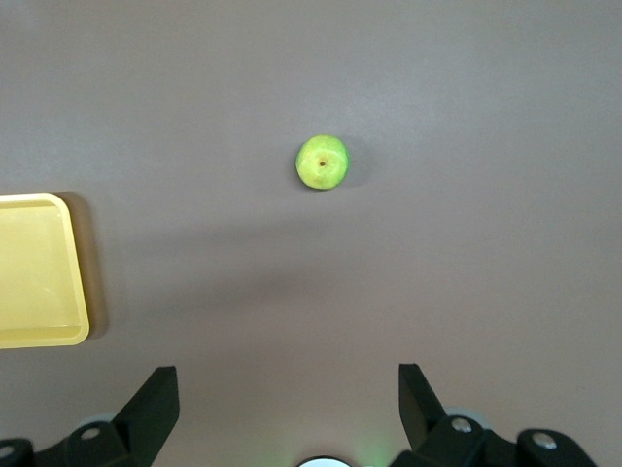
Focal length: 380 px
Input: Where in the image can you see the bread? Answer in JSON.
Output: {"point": null}
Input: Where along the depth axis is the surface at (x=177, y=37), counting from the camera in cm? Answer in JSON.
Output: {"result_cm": 56.7}
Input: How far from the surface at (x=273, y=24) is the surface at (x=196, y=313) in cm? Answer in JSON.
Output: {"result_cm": 48.6}
